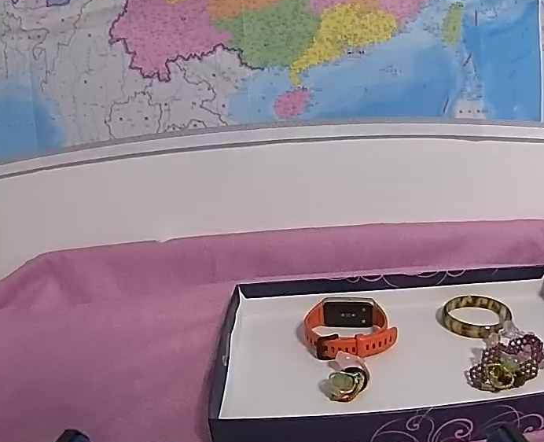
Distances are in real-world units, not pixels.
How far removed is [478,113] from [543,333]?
0.247 meters

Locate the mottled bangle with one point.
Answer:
(473, 316)

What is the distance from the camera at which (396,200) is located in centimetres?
51.1

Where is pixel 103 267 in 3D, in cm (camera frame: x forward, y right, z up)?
(51.3, -18.7, -4.7)

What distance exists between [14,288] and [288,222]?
1.084ft

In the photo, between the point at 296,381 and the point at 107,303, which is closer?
the point at 296,381

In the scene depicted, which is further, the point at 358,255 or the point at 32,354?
the point at 358,255

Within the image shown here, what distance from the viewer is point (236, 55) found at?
47.5 centimetres

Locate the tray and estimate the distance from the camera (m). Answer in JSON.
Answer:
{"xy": [430, 429], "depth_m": 0.242}

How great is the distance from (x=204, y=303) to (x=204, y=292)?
0.021m

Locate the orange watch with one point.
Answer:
(347, 326)

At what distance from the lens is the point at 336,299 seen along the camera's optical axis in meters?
0.389

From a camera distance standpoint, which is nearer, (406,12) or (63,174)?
(406,12)

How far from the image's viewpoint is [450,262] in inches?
19.48

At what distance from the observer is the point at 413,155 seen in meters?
0.498

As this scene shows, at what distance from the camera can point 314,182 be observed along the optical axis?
20.04 inches

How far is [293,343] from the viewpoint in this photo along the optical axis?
373mm

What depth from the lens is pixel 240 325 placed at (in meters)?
0.405

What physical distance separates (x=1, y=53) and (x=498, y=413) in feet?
1.932

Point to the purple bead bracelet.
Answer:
(509, 362)

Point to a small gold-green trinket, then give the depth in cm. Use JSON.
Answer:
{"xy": [345, 385], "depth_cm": 29.9}

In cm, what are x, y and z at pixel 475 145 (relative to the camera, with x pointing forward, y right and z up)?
(49.1, 21.9, 8.7)
